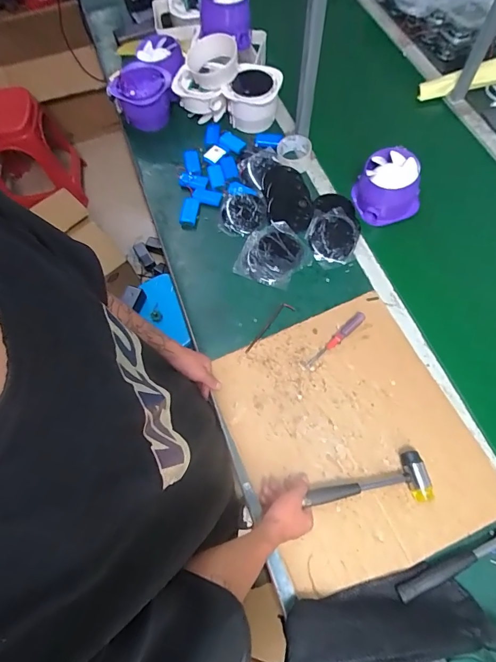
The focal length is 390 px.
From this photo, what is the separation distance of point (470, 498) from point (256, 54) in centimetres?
120.6

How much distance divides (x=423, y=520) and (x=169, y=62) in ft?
4.036

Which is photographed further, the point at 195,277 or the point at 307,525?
the point at 195,277

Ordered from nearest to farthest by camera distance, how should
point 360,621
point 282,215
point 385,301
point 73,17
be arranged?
point 360,621, point 385,301, point 282,215, point 73,17

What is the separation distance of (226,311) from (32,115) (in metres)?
1.544

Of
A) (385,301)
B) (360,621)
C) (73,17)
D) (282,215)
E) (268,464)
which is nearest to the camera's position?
(360,621)

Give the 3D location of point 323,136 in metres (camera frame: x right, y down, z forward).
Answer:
(0.263, -0.679, 1.347)

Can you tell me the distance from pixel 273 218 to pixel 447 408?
54.1cm

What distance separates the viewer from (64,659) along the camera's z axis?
171mm

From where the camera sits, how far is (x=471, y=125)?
1.014m

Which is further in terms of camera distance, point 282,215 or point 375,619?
point 282,215

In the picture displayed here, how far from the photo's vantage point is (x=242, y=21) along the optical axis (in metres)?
0.943

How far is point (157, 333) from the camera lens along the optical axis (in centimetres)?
63.8

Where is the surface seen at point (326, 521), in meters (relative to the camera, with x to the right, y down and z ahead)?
(0.134, 0.324, 0.657)

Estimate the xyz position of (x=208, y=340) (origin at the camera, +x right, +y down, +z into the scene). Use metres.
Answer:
(-0.080, 0.020, 0.783)

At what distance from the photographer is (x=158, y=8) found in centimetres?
113.6

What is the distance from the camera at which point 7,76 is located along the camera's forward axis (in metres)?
1.850

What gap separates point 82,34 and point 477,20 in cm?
169.2

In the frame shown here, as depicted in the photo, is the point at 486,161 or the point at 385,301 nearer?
the point at 385,301

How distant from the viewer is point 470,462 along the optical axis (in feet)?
2.235

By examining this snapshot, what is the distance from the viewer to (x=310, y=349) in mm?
773

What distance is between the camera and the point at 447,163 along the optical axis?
1.037m

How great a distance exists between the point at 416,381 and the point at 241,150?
694 mm
